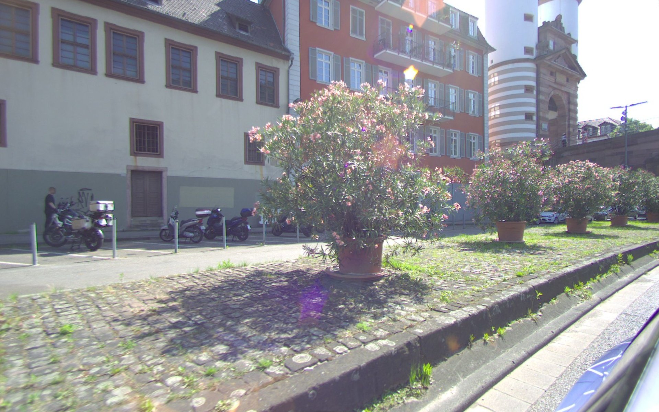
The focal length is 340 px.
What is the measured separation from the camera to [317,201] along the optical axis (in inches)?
159

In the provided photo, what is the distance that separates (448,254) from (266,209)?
14.3 feet

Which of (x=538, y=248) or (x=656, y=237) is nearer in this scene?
(x=538, y=248)

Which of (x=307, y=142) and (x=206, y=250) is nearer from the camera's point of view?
(x=307, y=142)

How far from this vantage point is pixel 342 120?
444cm

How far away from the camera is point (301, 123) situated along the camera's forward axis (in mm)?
5008

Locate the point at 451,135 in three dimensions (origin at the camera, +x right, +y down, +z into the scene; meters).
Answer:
(10.69, -5.45, 28.78)

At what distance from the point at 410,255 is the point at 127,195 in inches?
538

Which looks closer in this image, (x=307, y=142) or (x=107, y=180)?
(x=307, y=142)

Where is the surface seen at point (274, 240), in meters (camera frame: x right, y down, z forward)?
(-2.22, 1.62, 14.84)

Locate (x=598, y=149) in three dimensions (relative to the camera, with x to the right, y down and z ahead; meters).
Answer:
(23.61, -4.40, 29.38)

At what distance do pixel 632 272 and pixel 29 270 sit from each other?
43.3ft

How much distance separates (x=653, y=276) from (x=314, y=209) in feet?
25.7

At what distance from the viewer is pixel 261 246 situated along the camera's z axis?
12.3 m

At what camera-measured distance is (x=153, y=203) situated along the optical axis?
1628cm

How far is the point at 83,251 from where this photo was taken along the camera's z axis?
10883 millimetres

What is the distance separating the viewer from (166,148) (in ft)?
54.2

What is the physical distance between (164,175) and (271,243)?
6.83 meters

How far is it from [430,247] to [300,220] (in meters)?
5.31

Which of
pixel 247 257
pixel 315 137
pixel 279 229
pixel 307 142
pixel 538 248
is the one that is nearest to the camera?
pixel 315 137

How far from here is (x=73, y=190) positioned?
14285 millimetres

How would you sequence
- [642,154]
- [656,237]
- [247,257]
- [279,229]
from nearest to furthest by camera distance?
[279,229] < [247,257] < [656,237] < [642,154]

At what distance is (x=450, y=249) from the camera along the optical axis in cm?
828
